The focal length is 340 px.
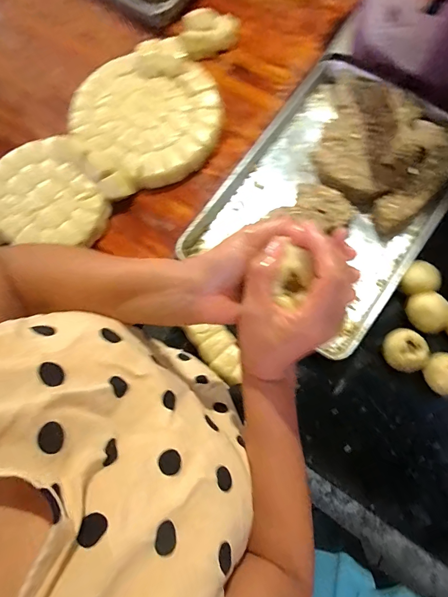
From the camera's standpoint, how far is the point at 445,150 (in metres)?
0.727

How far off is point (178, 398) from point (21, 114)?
0.869 m

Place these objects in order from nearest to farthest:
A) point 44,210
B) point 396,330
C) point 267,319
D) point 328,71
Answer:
point 267,319, point 396,330, point 44,210, point 328,71

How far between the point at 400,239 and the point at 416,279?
127mm

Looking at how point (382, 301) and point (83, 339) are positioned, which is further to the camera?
point (382, 301)

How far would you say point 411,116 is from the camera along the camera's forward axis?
0.749 m

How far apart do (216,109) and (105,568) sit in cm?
83.3

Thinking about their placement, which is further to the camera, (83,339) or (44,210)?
(44,210)

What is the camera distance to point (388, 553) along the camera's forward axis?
0.583 metres

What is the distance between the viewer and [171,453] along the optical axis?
25.8 cm

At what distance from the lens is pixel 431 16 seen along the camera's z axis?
72.9 cm

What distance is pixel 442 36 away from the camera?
0.718m

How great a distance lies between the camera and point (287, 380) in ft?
1.015

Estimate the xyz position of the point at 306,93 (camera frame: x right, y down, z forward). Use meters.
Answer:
(0.196, -0.478, 0.839)

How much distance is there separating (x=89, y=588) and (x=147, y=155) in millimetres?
739

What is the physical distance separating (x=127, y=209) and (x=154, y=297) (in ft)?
1.741

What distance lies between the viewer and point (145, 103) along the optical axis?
796 mm

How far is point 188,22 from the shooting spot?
0.872 meters

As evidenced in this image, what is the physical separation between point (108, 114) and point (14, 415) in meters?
0.766

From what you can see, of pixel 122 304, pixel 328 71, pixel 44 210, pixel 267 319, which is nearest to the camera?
pixel 267 319

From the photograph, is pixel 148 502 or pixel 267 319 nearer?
pixel 148 502

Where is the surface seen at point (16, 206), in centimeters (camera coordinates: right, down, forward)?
(-42.5, -18.5, 74.3)

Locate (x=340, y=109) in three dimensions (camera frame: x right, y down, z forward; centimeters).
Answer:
(26.2, -41.8, 79.1)
